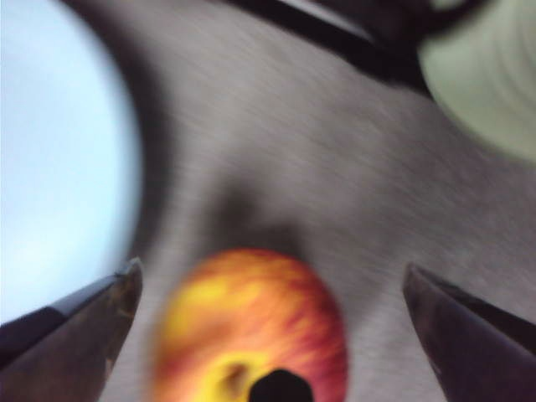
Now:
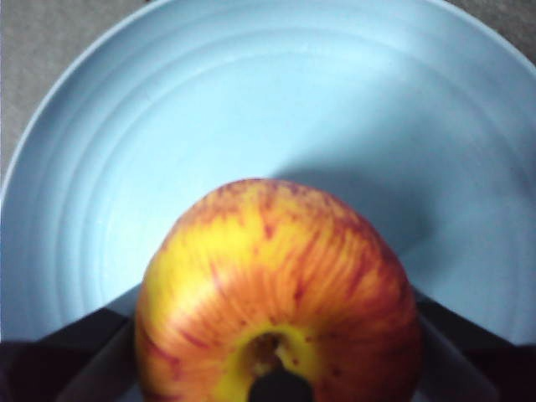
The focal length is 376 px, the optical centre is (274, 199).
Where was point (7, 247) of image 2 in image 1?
out of view
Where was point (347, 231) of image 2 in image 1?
moved
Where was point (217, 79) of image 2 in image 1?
out of view
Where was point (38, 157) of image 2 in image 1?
out of view
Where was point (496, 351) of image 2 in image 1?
on the gripper
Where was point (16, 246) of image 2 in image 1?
out of view
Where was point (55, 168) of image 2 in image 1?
out of view
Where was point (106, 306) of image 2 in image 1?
on the gripper
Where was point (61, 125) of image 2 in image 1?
out of view
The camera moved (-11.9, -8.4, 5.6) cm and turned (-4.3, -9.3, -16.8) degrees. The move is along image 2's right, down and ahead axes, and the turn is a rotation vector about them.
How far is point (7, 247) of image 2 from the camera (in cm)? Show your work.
Same point in image 1: out of view, so can't triangulate
Estimated depth ≈ 13.4 cm
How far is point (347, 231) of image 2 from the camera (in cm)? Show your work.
Same point in image 1: it moved, so can't triangulate
Estimated depth ≈ 8.8 cm
